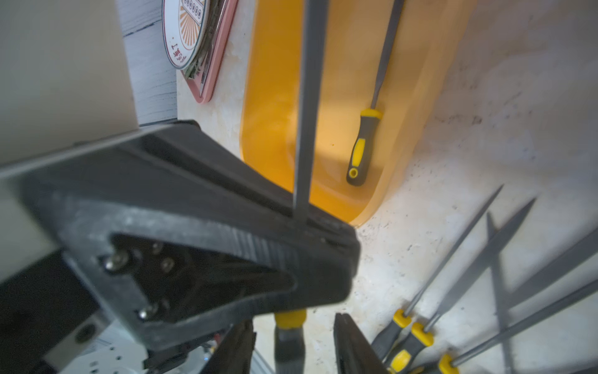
1. How far should I advance the hand so its fingertips are level with the black-and-yellow handle at column 360, row 160 (cm)? Roughly is fine.
12 cm more.
2. Robot, how far are your fingertips from the grey blade at column 499, row 242 (cm)? Roughly is fine.
14 cm in a straight line.
3. Relative to the gripper's current aim, how far over and up or down is the black-and-yellow handle at column 360, row 160 (cm)? Roughly is fine.
Shift 6 cm to the right and 3 cm up.
